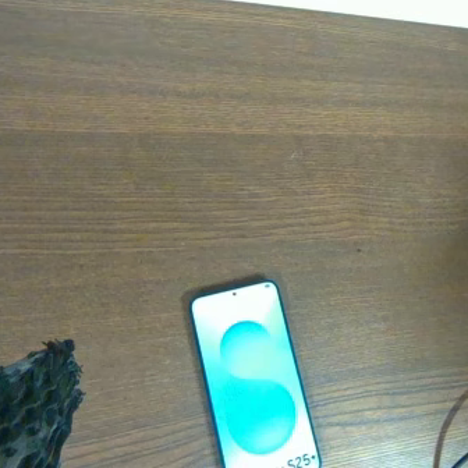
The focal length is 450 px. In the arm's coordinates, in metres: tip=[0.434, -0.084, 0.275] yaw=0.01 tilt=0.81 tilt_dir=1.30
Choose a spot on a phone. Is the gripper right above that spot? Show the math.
Phone: at (247, 357)
Where the gripper would land: (188, 367)
Error right in the picture ≈ 0.045 m
Error up in the picture ≈ 0.009 m
Picture right, in the arm's axes = (cos(yaw), sin(yaw)) = (cos(0.01), sin(0.01)) = (1.000, 0.010)
Picture up, in the arm's axes = (-sin(yaw), cos(yaw)) = (-0.010, 1.000)
Move = error right × picture right + error up × picture up = 0.045 × (1.000, 0.010) + 0.009 × (-0.010, 1.000) = (0.045, 0.009) m
Goal = tip + move = (0.434, -0.084) + (0.045, 0.009) = (0.479, -0.075) m
Distance to move = √(0.045² + 0.009²) = 0.046 m
Lined up (within 0.02 m)? 0.046 ≥ 0.02, so no
